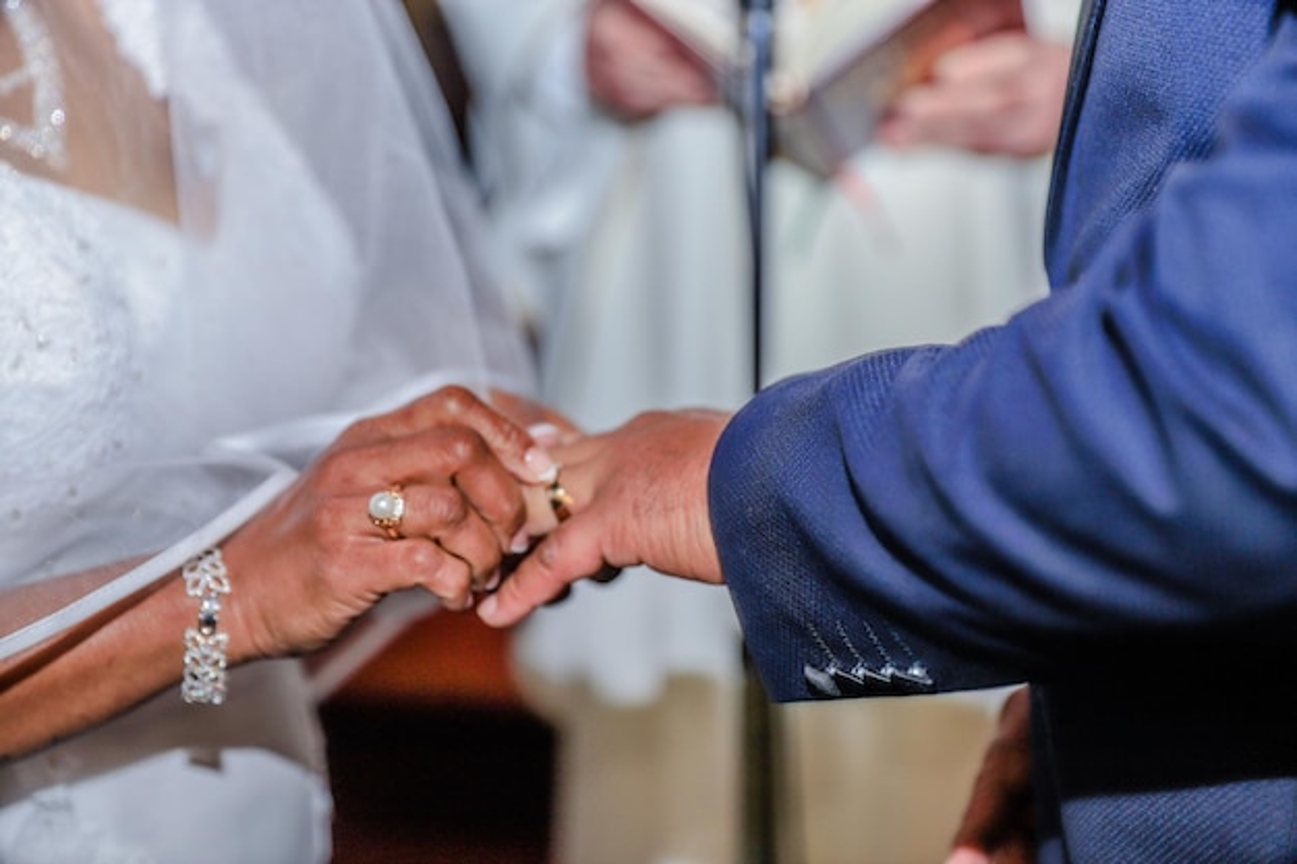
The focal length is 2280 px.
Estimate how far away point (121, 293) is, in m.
0.93
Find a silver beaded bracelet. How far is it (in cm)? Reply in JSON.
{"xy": [206, 632], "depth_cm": 89.1}
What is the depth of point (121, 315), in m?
0.93
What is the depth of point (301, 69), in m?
0.99
